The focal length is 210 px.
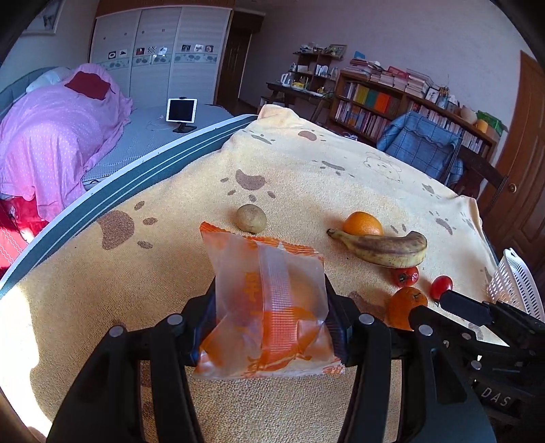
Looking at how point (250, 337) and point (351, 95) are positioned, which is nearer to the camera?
point (250, 337)

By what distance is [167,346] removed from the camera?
5.7 cm

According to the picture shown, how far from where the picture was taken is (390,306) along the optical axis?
0.487 ft

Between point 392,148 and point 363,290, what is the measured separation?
1429 mm

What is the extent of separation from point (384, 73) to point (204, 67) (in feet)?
9.074

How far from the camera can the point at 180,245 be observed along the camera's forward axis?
0.167 metres

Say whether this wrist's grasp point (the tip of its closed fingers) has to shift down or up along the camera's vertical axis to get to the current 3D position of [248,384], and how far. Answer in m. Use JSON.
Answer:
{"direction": "down", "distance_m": 0.061}

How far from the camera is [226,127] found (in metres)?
0.430

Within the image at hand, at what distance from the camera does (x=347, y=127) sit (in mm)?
1760

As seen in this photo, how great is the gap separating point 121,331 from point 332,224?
21.9cm

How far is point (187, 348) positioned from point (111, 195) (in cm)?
22.9

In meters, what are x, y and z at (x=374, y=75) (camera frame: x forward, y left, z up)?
(1.329, -0.915, 1.315)

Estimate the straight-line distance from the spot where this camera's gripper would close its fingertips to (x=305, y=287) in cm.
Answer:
4.4

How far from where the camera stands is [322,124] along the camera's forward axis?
1.672 m

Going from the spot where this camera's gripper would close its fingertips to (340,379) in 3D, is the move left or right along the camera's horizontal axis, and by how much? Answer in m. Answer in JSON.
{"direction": "right", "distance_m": 0.049}

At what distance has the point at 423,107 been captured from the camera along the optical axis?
1081mm

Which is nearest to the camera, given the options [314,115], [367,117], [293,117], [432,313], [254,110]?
[432,313]

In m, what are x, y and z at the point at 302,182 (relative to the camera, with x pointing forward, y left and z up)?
(0.274, -0.042, 0.057)

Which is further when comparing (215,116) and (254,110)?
(254,110)

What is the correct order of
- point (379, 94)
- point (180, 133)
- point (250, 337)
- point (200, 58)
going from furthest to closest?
1. point (200, 58)
2. point (379, 94)
3. point (180, 133)
4. point (250, 337)

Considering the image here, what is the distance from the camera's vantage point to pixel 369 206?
0.881ft

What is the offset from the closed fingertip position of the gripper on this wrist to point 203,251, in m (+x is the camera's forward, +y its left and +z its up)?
(0.039, 0.056, 0.012)

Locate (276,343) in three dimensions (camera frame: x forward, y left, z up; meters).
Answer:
(0.069, -0.002, -0.044)

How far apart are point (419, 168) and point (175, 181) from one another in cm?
141.6

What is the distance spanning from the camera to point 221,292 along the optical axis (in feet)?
0.287

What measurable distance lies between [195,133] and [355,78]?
1914 mm
